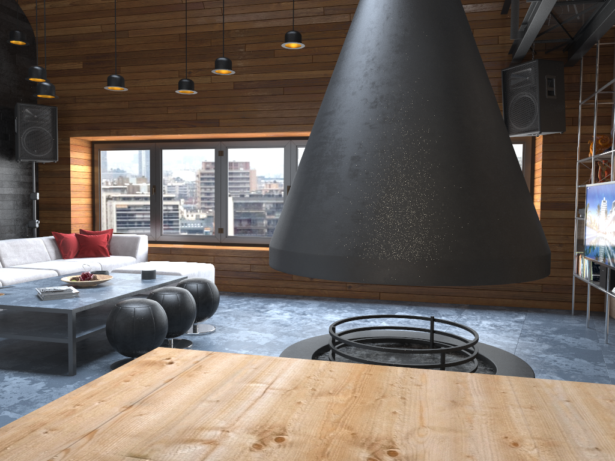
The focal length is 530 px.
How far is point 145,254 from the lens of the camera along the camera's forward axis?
676 cm

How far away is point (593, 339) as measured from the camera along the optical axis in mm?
4459

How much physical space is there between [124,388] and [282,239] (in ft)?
3.50

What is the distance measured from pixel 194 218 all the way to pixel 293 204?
5275 millimetres

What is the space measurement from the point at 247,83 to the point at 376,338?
453 centimetres

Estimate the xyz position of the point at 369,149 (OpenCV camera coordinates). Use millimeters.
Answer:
(227, -293, 1945)

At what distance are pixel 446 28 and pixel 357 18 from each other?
38 cm

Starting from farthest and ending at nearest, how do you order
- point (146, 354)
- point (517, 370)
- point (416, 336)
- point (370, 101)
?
point (416, 336)
point (517, 370)
point (370, 101)
point (146, 354)

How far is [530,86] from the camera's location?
5.15 meters

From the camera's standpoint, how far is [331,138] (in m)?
2.07

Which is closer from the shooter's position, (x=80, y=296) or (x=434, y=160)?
(x=434, y=160)

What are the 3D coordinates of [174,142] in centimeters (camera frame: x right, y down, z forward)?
(-180, -118, 721)

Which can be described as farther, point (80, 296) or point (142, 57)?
point (142, 57)

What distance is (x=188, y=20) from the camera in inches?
258

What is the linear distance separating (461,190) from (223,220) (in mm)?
5481

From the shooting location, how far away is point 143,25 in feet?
22.0

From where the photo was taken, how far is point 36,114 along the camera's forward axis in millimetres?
6625

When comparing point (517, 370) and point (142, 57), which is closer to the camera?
point (517, 370)

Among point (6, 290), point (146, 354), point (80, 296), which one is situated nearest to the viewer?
point (146, 354)

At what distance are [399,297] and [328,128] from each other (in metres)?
4.30

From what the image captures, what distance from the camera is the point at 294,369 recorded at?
128cm

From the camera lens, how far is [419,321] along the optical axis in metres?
5.07

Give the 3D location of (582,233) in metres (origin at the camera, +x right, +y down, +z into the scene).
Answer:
(2.90, 0.05, 5.63)
